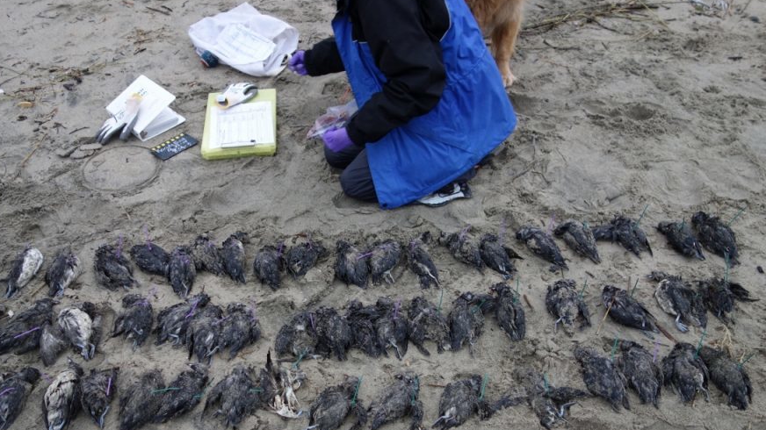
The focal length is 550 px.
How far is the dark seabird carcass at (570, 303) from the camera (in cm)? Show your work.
Endpoints: (556, 280), (577, 329)
Physical size ≈ 32.6 cm
Size in pixels = √((577 - 556)² + (329 - 280)²) = 53 px
Depth = focal length · physical size / size in pixels = 550 · 32.6 / 53 = 338.3 cm
